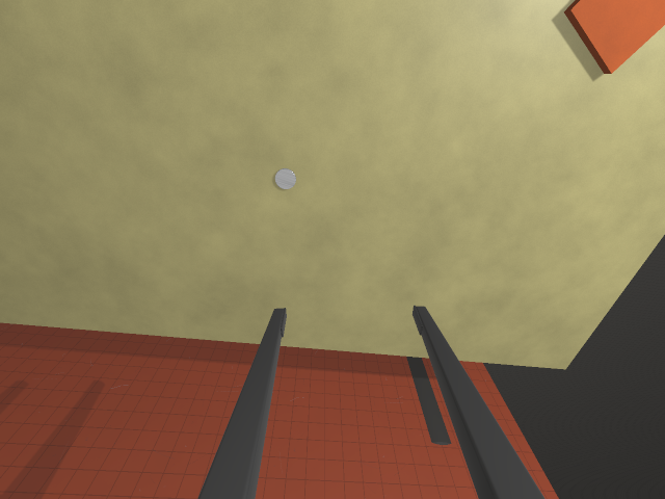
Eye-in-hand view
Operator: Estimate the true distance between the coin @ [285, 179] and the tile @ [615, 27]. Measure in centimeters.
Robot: Somewhere around 26.5 centimeters.
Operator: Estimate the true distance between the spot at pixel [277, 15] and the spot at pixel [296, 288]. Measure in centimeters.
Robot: Somewhere around 23.5 centimeters.
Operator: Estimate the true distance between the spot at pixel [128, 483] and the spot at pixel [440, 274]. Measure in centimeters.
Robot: Somewhere around 42.7 centimeters.
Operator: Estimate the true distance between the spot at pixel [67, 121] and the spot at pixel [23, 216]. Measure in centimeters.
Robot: Somewhere around 11.0 centimeters.
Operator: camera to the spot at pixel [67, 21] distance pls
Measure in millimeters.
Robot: Approximately 213 millimeters.
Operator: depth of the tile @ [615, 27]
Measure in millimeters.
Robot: That's 216 millimeters.
